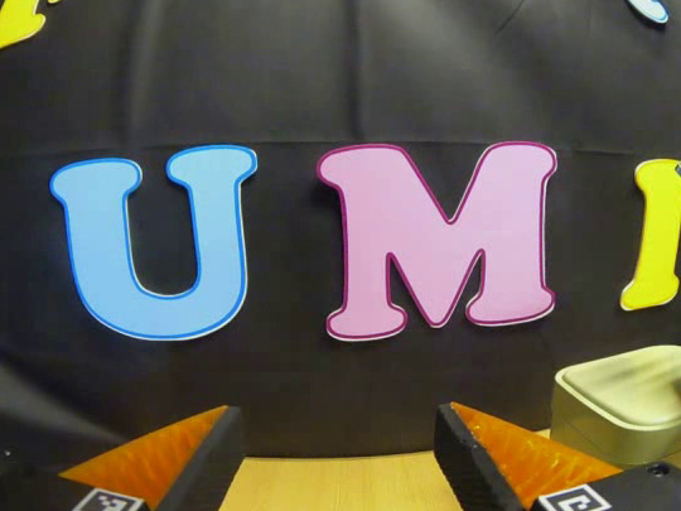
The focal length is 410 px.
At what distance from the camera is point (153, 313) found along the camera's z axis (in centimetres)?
53.8

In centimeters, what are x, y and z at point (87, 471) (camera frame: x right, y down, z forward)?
(-6.9, 7.0, 8.0)

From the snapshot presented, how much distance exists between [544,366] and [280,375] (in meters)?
0.416

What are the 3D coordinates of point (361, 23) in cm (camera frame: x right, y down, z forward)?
(3.3, -39.0, 50.7)

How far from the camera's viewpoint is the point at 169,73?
50.6cm

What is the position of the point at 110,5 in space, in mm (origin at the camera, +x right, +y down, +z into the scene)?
(-400, -485, 484)

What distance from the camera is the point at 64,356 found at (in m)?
0.545

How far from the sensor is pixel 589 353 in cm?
56.2

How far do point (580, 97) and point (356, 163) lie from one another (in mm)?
388

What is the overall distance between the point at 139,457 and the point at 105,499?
34 mm

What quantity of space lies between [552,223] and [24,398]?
38.45 inches

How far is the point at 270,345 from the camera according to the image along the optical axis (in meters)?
0.560

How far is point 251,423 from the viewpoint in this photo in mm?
594

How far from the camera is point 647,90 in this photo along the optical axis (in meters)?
0.511

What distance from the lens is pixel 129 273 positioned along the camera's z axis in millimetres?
529

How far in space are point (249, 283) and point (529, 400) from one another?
0.504 metres

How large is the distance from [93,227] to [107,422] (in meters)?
0.403

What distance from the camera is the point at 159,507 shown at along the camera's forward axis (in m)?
0.070
